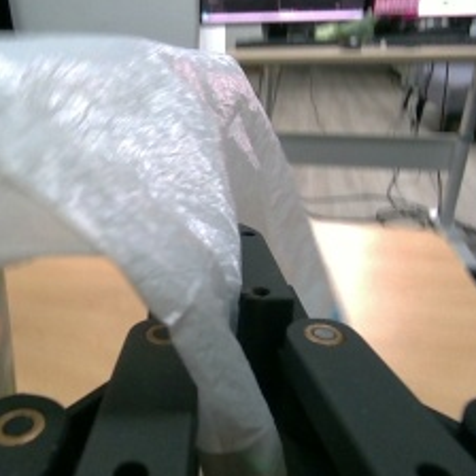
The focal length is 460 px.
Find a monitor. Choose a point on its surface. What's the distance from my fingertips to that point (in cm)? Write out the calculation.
Where the fingertips would meet: pixel (211, 260), depth ≈ 11.2 cm
Monitor: pixel (241, 1), depth ≈ 169.6 cm
Ahead = object depth − fingertip depth = 169.6 − 11.2 = 158.4 cm
Right of the fingertips ≈ 23.4 cm
Down from the fingertips ≈ -86.1 cm
Straight-line distance = √(ahead² + right² + down²) = √(158.4² + 23.4² + (-86.1)²) = 181.8 cm
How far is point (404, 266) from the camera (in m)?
0.466
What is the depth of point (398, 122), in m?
3.485
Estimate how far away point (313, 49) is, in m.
1.523
